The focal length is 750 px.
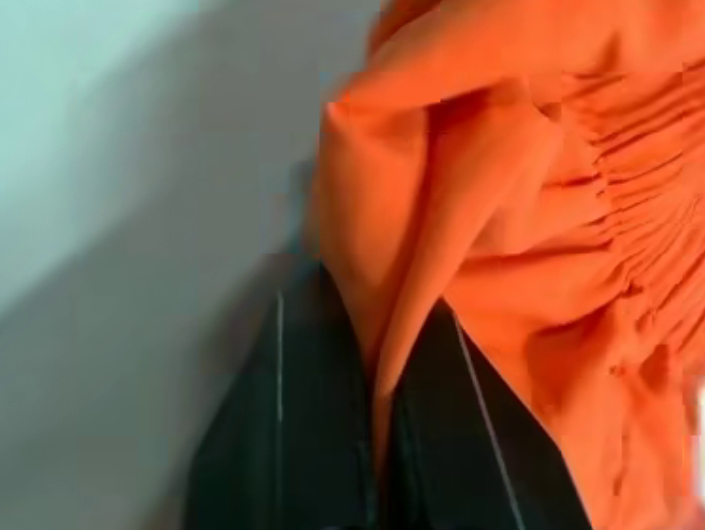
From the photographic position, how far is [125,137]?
98 millimetres

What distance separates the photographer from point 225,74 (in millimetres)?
109

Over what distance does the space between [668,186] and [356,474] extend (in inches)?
4.18

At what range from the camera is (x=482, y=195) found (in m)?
0.08

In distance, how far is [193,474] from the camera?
6.1cm

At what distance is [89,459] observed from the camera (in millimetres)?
90

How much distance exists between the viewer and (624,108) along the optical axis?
0.439 ft

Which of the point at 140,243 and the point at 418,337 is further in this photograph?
the point at 140,243

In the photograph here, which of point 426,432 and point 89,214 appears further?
point 89,214

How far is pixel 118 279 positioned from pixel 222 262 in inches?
0.59

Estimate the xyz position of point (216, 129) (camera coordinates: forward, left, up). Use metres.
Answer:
(0.106, 0.020, 0.020)

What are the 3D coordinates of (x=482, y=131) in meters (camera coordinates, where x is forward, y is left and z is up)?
(0.086, -0.015, 0.015)

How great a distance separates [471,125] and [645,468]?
8.7cm

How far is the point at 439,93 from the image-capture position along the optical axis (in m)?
0.08

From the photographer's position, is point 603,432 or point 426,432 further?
point 603,432

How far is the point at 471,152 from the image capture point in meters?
0.08

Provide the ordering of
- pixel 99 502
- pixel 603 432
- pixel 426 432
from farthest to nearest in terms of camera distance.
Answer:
pixel 603 432
pixel 99 502
pixel 426 432

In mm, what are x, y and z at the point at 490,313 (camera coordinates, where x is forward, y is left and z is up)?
(110, -20, -7)

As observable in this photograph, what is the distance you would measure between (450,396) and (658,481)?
9.8cm

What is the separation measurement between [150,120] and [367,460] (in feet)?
0.20

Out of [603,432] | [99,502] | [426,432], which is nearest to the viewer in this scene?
[426,432]

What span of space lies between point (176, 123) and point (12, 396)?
0.04 meters

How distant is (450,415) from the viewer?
0.220 feet
